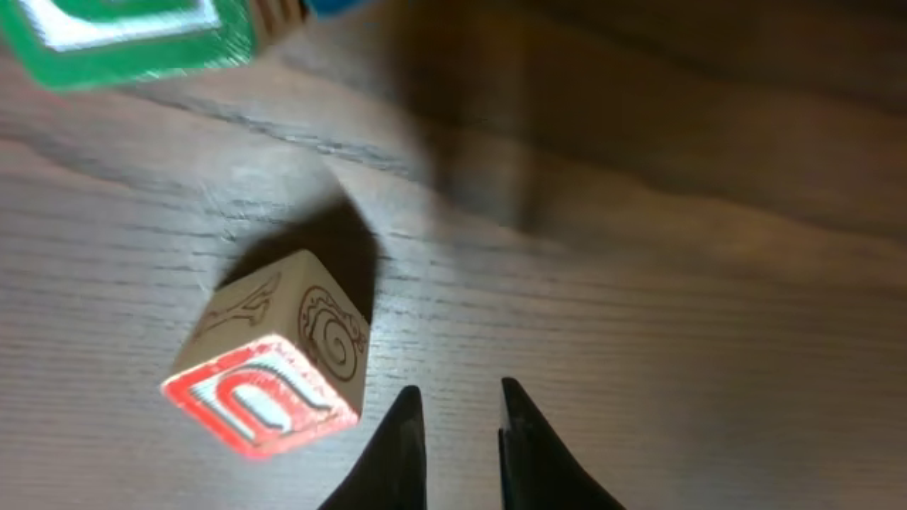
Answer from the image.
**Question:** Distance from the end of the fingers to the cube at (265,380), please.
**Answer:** About 1.5in.

